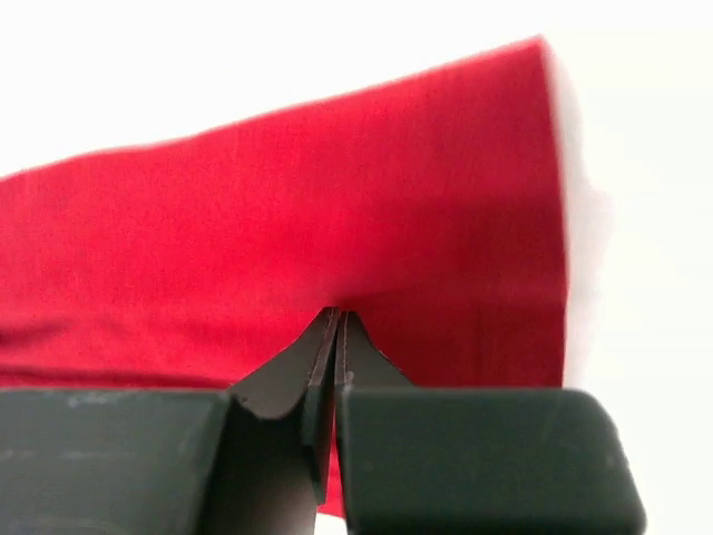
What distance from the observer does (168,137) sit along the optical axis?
5.81 inches

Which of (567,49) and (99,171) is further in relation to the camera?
(99,171)

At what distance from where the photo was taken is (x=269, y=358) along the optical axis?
156 millimetres

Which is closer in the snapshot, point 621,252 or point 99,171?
point 621,252

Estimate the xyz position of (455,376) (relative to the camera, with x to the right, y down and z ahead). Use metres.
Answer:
(0.032, 0.033, 0.142)

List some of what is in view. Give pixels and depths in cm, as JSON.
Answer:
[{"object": "red cloth", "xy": [279, 223], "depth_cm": 13.7}]

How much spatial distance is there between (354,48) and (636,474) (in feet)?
0.594

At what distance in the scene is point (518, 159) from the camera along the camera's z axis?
111 mm

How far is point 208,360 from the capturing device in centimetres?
16.5

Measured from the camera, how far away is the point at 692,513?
0.168 m

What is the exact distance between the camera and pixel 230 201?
0.141m

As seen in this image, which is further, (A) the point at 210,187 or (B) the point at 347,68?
(A) the point at 210,187

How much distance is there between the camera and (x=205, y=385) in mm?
171

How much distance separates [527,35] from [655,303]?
8.3 cm

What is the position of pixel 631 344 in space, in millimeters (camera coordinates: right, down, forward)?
(86, 22, 135)

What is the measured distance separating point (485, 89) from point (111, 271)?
14.2 cm

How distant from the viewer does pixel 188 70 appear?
0.131 m

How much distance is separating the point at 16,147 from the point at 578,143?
0.205 m
